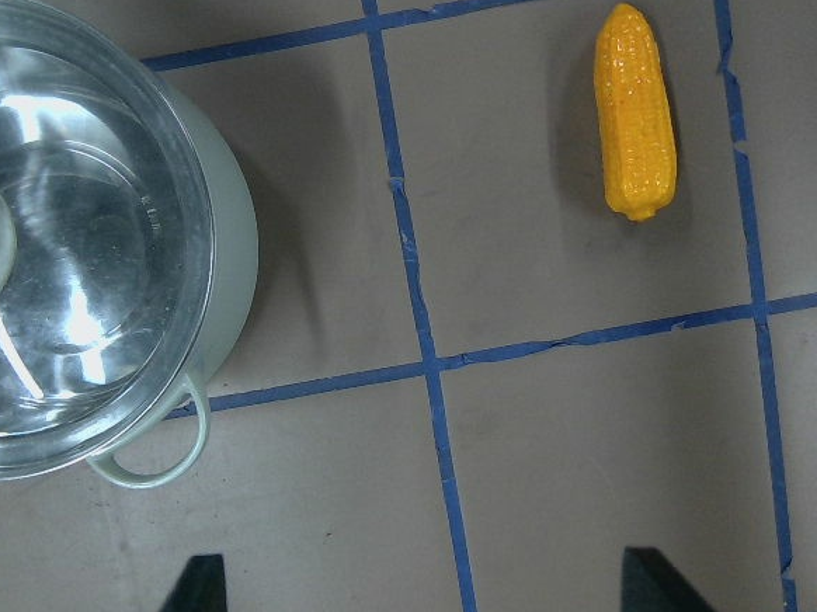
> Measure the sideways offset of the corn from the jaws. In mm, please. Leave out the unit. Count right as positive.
152
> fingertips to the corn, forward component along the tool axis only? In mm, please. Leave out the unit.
262
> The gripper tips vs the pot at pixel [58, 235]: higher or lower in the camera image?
lower
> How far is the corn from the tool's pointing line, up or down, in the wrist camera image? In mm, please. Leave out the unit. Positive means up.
171
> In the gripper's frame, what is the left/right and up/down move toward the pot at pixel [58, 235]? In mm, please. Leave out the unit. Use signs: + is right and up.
-211, 96
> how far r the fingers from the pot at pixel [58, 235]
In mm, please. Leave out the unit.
350
